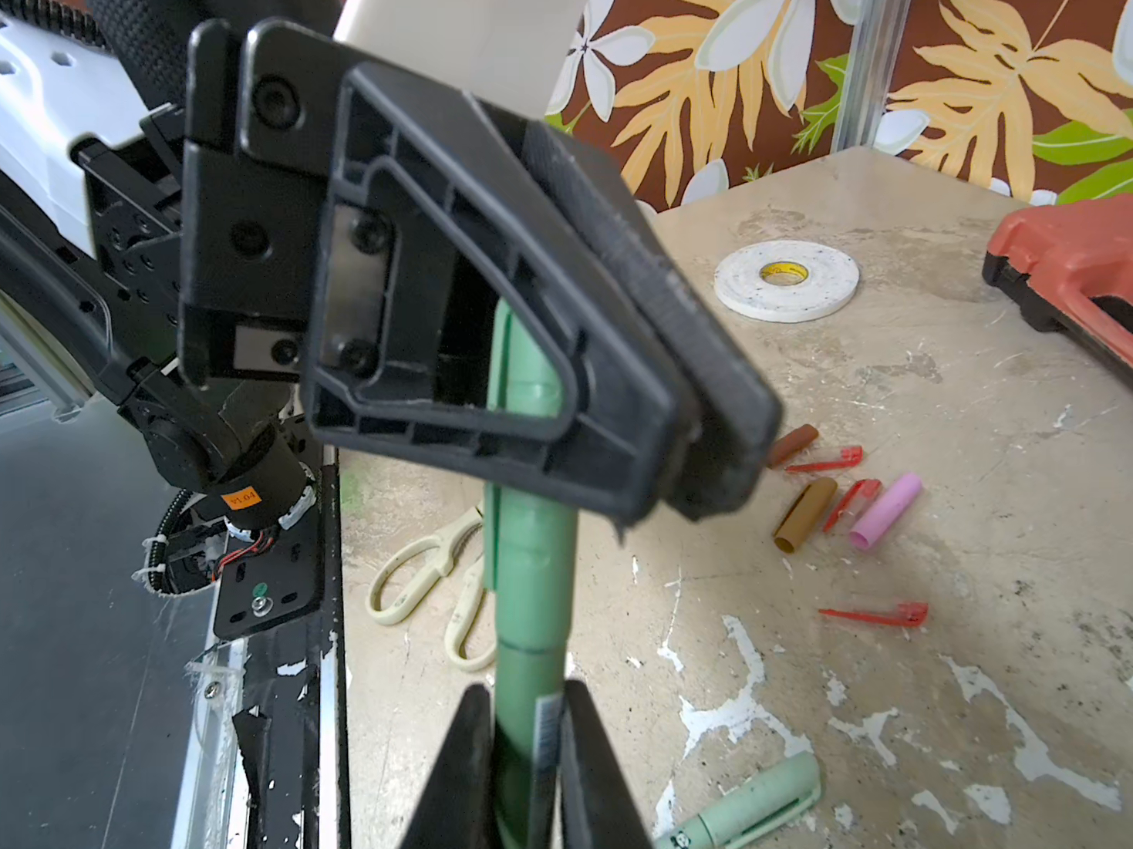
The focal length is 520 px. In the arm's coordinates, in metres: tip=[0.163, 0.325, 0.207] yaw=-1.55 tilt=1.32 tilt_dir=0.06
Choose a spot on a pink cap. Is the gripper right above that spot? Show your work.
Pink cap: at (886, 509)
Where the gripper would land: (512, 715)
Offset right in the image ≈ 0.191 m
Offset up in the image ≈ 0.156 m
Image right, in the arm's axes = (cos(yaw), sin(yaw)) = (cos(-1.55), sin(-1.55)) = (0.021, -1.000)
Image up, in the arm's axes = (-sin(yaw), cos(yaw)) = (1.000, 0.021)
Move = offset right · image right + offset up · image up = 0.191 · (0.021, -1.000) + 0.156 · (1.000, 0.021) = (0.160, -0.188) m
Goal = tip + move = (0.163, 0.325) + (0.160, -0.188) = (0.323, 0.137) m
Distance to move = √(0.160² + (-0.188)²) = 0.247 m
Lined up (within 0.02 m)? 0.247 ≥ 0.02, so no
